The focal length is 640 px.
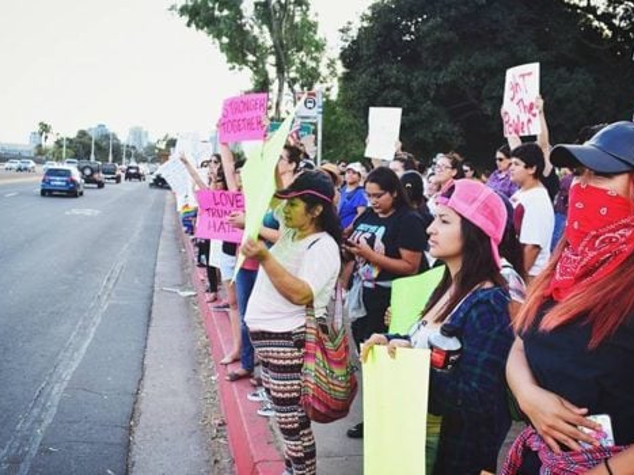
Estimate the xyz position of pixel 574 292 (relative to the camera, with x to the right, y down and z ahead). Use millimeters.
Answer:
(633, 135, 1534)

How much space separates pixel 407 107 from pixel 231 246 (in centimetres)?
1434

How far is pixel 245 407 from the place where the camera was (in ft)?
15.7

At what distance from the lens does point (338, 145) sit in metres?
32.3

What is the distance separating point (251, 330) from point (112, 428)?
187 centimetres

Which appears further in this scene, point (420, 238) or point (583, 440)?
point (420, 238)

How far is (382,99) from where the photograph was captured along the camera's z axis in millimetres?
20083

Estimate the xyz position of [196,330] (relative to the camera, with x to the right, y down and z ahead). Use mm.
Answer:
(-1435, 1109, 7731)

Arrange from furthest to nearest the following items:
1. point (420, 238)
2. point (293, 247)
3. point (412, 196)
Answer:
1. point (412, 196)
2. point (420, 238)
3. point (293, 247)

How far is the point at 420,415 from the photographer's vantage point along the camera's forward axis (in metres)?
2.04

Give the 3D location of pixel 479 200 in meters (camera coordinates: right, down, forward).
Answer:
(0.66, -0.15, 2.55)

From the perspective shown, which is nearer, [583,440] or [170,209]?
[583,440]

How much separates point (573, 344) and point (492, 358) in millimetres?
730

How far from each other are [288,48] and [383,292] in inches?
1117

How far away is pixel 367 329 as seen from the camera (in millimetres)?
4713

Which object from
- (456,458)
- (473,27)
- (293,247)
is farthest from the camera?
(473,27)

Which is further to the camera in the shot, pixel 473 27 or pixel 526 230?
pixel 473 27

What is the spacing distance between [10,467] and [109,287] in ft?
20.5

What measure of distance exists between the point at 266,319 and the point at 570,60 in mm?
18670

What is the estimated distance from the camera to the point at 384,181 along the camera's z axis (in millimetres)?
4370

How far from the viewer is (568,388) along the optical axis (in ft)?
5.00

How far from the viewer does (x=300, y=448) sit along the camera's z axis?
3.42 meters

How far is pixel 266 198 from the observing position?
9.46 feet
